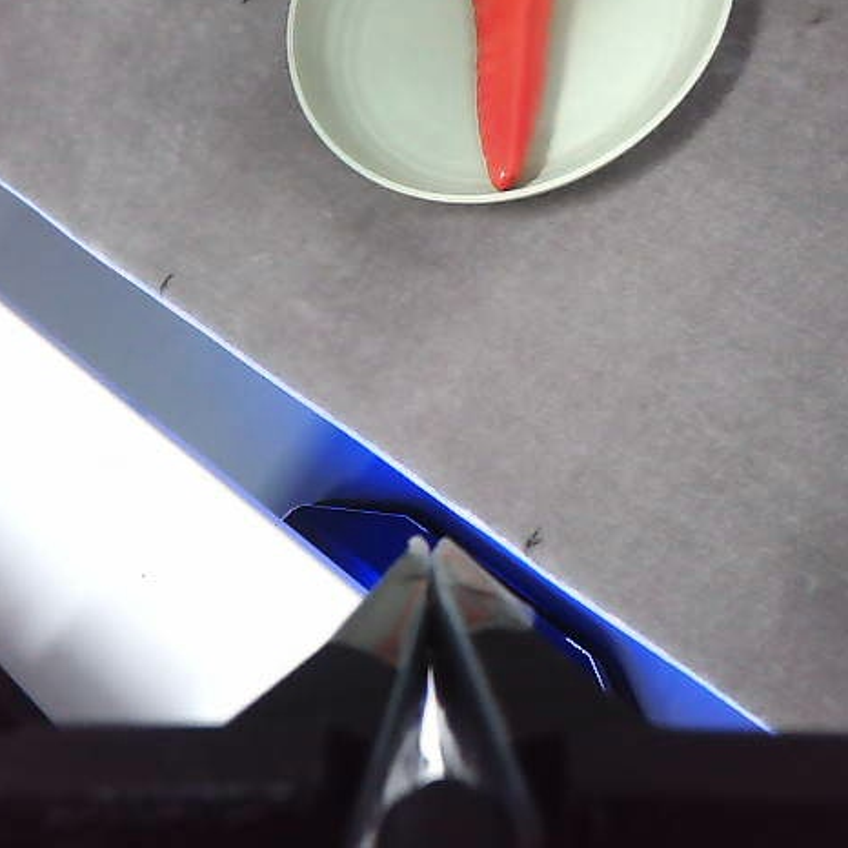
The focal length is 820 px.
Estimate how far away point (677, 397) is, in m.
0.327
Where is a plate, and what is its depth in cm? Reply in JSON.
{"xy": [379, 42], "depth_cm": 40.2}
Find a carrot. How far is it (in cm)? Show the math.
Location: (514, 2)
Edge pixels: (477, 82), (543, 82)
Size in pixels = 543 - 477 = 66 px
Real size: about 2.9 cm
Distance = focal length * real size / size in pixels = 820 * 2.9 / 66 = 36.0 cm
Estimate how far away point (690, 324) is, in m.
0.332
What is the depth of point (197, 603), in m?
0.356
